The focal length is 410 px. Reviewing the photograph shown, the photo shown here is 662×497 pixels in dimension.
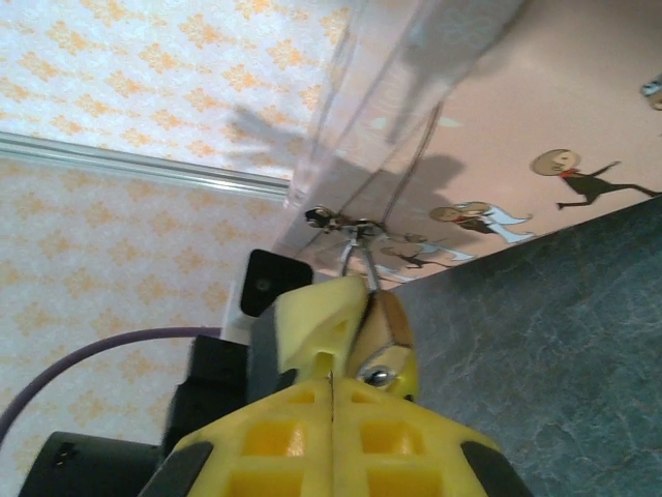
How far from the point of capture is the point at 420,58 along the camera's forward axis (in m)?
0.085

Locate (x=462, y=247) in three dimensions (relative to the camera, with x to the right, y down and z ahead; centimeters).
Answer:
(5.6, 0.1, 17.9)

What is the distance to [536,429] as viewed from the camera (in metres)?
0.183

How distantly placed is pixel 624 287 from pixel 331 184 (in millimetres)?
117

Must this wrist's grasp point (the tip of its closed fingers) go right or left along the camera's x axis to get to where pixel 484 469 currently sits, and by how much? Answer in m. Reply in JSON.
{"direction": "right", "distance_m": 0.021}

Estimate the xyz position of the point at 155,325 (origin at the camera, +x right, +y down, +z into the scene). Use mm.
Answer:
(-338, 151, 757)

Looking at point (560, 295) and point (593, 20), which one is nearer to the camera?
point (593, 20)

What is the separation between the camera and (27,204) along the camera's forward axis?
76.9 centimetres

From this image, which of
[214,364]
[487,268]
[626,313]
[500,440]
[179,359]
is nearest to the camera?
[626,313]

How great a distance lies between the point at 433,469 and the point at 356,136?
0.087 m

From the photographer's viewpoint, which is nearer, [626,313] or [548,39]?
[548,39]

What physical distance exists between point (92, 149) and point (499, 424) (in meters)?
0.888

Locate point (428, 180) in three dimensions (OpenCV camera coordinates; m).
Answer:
(0.030, -0.021, 0.130)

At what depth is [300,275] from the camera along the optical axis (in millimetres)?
236

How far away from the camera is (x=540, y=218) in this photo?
0.139 m

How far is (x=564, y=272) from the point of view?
0.179 m

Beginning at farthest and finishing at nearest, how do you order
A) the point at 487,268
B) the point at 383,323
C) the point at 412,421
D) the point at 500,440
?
the point at 487,268 → the point at 500,440 → the point at 383,323 → the point at 412,421

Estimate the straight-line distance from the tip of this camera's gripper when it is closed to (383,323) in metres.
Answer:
0.039

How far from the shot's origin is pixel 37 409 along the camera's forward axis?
65.8 centimetres

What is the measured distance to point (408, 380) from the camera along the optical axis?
0.482 feet

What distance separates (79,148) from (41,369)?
0.426 m

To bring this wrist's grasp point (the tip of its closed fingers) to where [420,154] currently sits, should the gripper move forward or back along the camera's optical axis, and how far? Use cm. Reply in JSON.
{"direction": "forward", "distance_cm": 2.4}

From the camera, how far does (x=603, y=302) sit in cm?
15.9

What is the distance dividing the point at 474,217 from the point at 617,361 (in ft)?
0.252

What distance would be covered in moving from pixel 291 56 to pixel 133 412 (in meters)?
0.645

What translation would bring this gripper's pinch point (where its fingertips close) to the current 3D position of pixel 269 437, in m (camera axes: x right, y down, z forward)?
(-0.012, 0.000, -0.021)

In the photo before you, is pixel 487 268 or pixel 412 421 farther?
pixel 487 268
